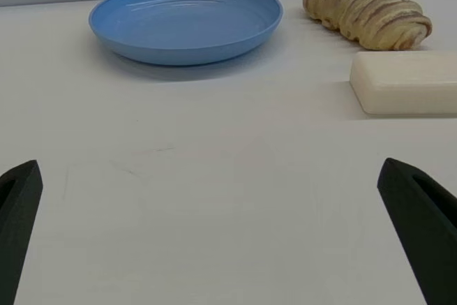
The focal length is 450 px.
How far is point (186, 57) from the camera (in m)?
0.41
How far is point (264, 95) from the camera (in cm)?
38.4
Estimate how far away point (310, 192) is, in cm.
29.0
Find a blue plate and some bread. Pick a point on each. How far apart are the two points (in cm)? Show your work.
Blue plate: pixel (180, 23), depth ≈ 50.6 cm
Bread: pixel (363, 10), depth ≈ 43.0 cm
Gap across the image ≈ 17.7 cm
Depth gap = 50.6 - 43.0 = 7.6 cm
Distance = sqrt(gap across the image^2 + depth gap^2) = sqrt(17.7^2 + 7.6^2) = 19.3 cm
